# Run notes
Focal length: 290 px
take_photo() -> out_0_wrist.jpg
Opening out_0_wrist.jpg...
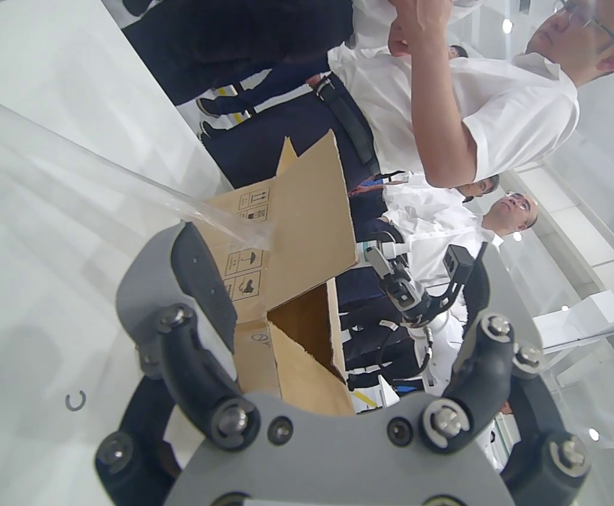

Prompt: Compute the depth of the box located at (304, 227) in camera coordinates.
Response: approximately 315 mm

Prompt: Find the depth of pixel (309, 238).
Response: approximately 299 mm

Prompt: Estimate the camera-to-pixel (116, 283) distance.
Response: approximately 341 mm

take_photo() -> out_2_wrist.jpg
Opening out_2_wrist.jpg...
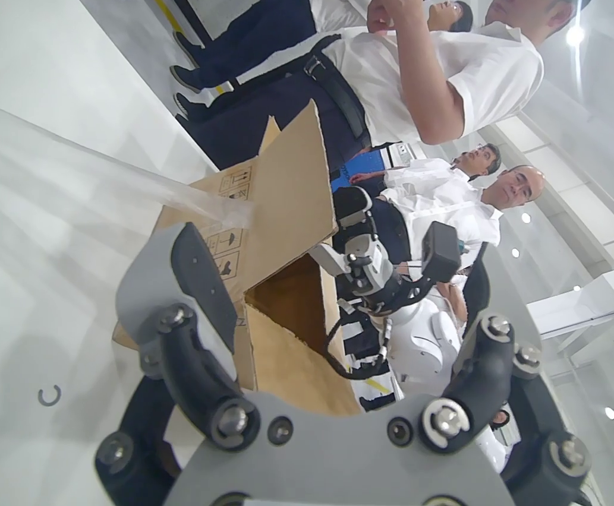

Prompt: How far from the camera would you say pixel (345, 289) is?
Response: approximately 351 mm

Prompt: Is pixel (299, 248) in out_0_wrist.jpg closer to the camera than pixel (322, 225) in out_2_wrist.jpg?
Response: nope

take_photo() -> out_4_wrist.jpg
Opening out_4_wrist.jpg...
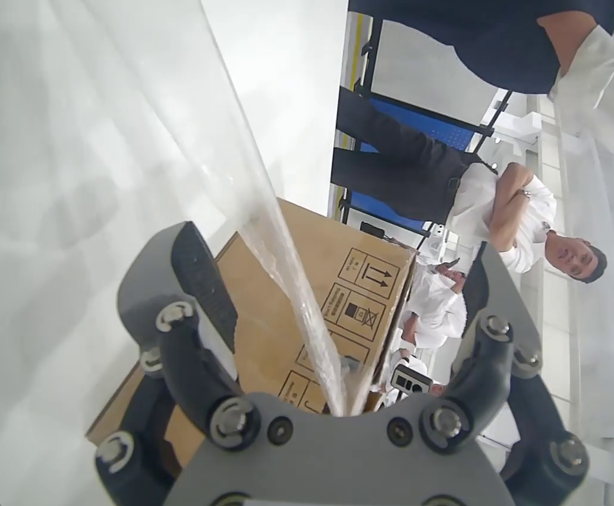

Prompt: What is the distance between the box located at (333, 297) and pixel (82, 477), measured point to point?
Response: approximately 224 mm

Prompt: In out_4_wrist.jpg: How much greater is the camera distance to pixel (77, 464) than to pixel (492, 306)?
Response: approximately 123 mm

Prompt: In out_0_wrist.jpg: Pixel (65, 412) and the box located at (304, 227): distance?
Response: approximately 271 mm

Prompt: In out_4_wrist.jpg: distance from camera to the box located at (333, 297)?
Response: approximately 243 mm

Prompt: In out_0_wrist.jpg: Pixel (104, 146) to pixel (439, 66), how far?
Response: approximately 546 mm

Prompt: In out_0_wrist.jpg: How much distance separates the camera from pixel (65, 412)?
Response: approximately 263 mm

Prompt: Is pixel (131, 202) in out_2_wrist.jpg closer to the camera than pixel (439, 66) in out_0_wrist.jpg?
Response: yep

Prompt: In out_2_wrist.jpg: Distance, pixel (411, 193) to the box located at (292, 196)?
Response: approximately 1240 mm

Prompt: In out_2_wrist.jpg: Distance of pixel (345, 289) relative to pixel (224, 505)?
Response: approximately 304 mm

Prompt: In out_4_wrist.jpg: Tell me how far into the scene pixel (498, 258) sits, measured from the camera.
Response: approximately 101 mm

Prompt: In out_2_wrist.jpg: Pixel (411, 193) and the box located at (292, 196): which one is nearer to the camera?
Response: the box located at (292, 196)

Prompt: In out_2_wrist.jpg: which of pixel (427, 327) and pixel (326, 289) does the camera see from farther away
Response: pixel (326, 289)

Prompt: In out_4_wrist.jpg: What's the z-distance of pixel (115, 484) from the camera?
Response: approximately 66 mm

